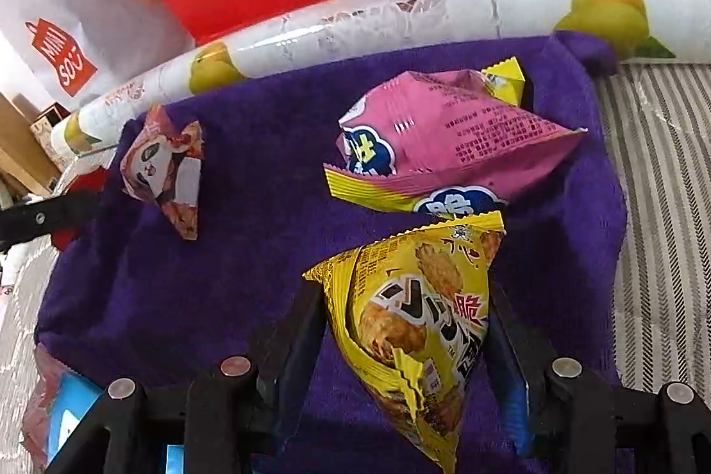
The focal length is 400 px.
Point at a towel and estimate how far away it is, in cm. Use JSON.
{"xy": [142, 303], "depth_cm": 20.7}
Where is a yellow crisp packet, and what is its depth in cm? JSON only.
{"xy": [409, 297], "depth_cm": 9.2}
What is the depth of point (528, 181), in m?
0.140
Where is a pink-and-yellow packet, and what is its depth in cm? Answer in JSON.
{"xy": [438, 143], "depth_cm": 13.7}
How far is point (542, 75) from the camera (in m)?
0.174
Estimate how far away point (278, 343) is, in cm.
8.3
